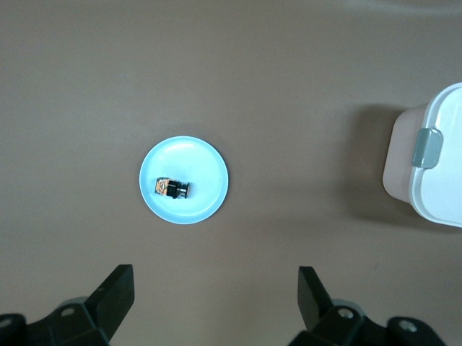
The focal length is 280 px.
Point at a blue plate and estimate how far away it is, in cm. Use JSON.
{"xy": [185, 158], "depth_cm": 59.9}
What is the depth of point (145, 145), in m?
0.599
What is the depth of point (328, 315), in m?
0.105
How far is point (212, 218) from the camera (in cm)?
61.7
